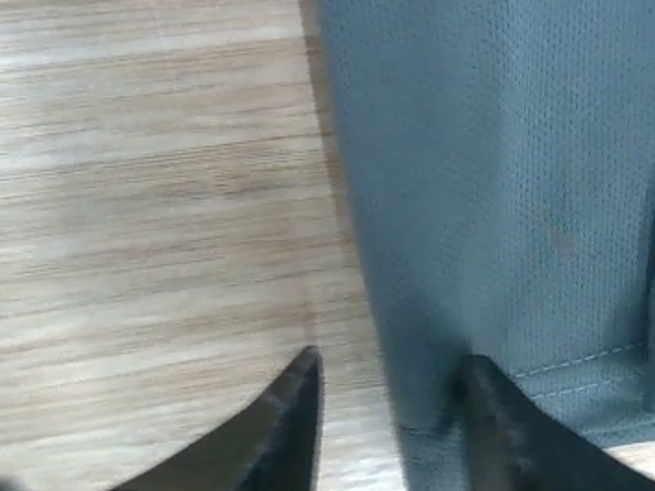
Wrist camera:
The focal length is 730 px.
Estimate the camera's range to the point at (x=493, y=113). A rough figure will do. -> 13 centimeters.
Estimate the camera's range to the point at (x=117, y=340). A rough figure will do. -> 15 centimeters.
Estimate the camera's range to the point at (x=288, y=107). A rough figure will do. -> 14 centimeters.
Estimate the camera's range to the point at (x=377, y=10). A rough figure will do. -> 13 centimeters.
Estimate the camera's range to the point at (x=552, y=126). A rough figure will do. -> 14 centimeters.
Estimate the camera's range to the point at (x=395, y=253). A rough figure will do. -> 14 centimeters.
